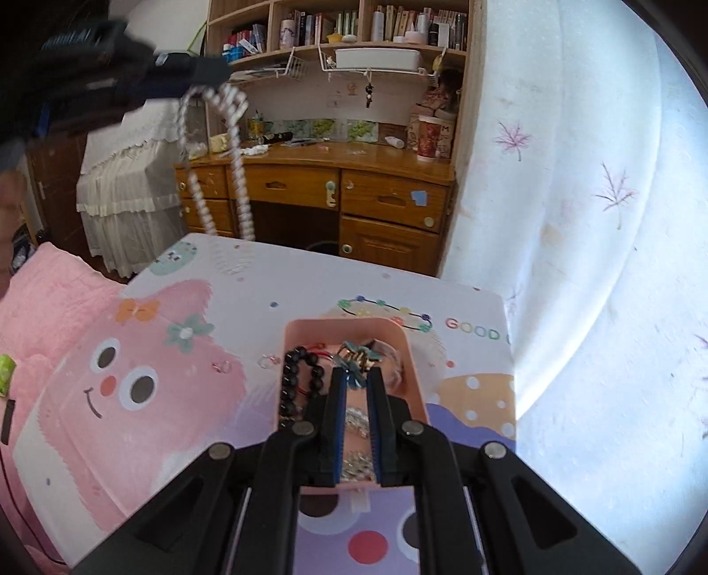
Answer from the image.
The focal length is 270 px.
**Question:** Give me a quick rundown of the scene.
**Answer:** A gripper is over a table with a cartoon-print top, where a small pink tray holds bracelets and other jewelry. Another gripper at the upper left has a strand of pale beads hanging from it. Behind the table is a wooden desk with bookshelves above it, and a white curtain hangs on the right.

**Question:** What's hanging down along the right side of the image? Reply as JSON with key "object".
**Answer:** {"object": "white curtain"}

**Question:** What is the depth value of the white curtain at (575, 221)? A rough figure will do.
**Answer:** 19 centimeters

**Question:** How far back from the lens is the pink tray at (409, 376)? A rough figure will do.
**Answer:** 26 centimeters

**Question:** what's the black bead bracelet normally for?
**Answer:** Worn on the wrist as jewelry

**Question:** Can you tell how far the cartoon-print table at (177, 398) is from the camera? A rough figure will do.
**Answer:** 25 centimeters

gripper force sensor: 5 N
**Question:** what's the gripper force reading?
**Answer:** The gripper force sensor reads 5 N.

